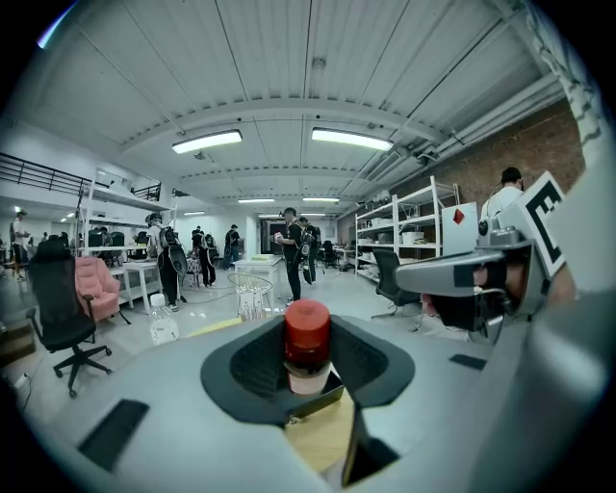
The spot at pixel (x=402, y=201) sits 2.358 metres from the camera.
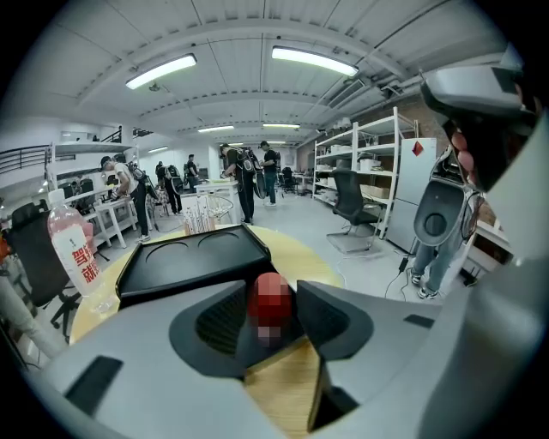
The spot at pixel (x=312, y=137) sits 4.441 metres from the camera.
